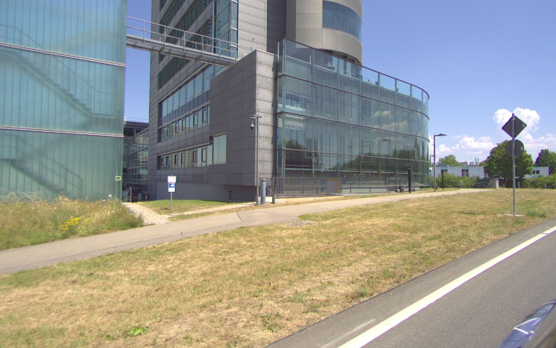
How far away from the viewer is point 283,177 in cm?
1743

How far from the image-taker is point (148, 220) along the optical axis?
42.1 ft

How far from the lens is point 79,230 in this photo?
1052 cm

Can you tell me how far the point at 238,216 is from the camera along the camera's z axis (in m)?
13.2

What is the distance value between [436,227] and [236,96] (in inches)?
597

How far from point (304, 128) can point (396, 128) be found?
10.4 meters

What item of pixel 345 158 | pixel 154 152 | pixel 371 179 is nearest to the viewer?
pixel 345 158

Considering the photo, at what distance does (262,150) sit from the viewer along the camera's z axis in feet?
63.6

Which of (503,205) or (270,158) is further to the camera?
(270,158)

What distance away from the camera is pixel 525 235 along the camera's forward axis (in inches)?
306

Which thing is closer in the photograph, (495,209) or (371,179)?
(495,209)

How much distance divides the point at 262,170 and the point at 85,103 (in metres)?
9.76

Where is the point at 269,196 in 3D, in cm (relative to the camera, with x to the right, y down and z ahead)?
(-51, 121, 1848)

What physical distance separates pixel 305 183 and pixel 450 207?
945 centimetres

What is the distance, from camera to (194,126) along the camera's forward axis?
31.9m

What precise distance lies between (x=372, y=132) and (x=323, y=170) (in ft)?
21.1

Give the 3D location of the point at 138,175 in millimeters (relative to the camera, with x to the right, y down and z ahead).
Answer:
(-24089, 212, 55678)

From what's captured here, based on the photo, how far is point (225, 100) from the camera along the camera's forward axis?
22581 millimetres

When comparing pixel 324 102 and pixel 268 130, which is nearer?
pixel 268 130

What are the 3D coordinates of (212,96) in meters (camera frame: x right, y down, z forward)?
(-5.00, -5.65, 24.56)

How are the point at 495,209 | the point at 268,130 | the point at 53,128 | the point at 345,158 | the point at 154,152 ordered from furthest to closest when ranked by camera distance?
1. the point at 154,152
2. the point at 345,158
3. the point at 268,130
4. the point at 53,128
5. the point at 495,209

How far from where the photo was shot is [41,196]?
46.1ft

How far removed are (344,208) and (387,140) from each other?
15606 mm
